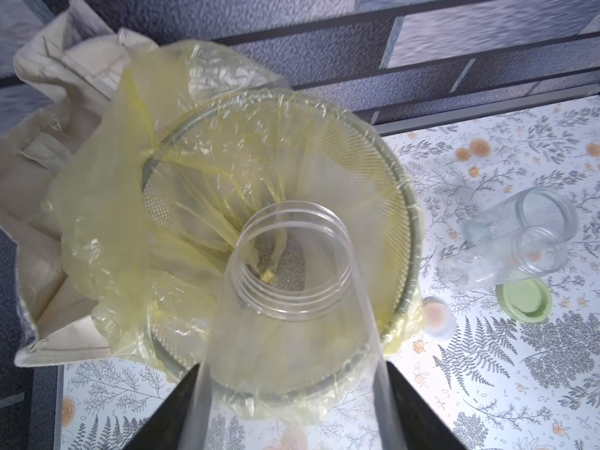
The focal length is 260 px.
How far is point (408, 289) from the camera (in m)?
0.186
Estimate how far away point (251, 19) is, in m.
0.316
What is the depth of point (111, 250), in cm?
14.4
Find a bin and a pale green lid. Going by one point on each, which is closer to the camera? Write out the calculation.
Bin: pixel (405, 197), depth ≈ 20.5 cm
Pale green lid: pixel (524, 297), depth ≈ 43.3 cm
Compare the depths: 20.5 < 43.3
Closer: bin
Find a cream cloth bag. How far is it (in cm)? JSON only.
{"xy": [17, 197], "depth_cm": 24.3}
